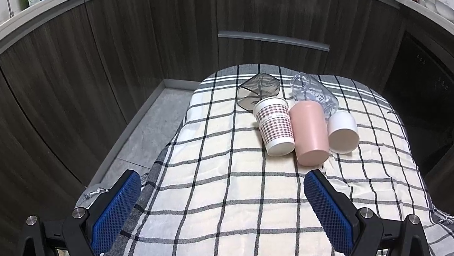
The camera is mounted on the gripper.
> How wide should I open the fingers to get around the paper cup near x=272, y=110?
6 centimetres.
> Give the true size of the paper cup near x=272, y=110 along its longest axis.
11 centimetres.
> What's the camera's distance to the pink cup near x=307, y=116?
34 centimetres.
